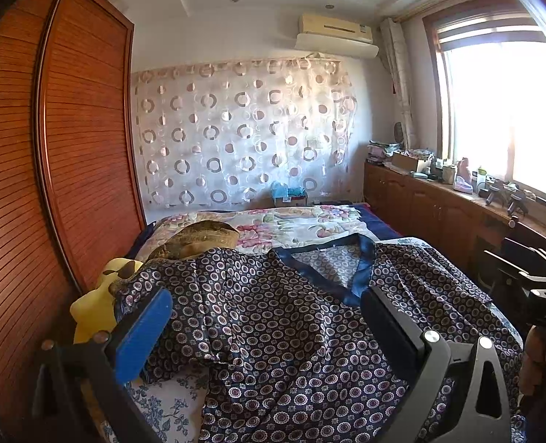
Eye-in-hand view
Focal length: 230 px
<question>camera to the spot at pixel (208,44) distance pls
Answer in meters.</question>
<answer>I'd estimate 1.569 meters.</answer>
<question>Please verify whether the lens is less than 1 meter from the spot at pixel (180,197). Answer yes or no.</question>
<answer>No</answer>
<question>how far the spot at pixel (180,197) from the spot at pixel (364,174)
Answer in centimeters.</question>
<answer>About 190.9 centimeters, straight-line.</answer>
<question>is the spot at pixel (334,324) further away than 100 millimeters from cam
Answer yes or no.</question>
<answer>Yes</answer>
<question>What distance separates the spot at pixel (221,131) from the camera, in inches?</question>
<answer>About 75.0 inches.</answer>
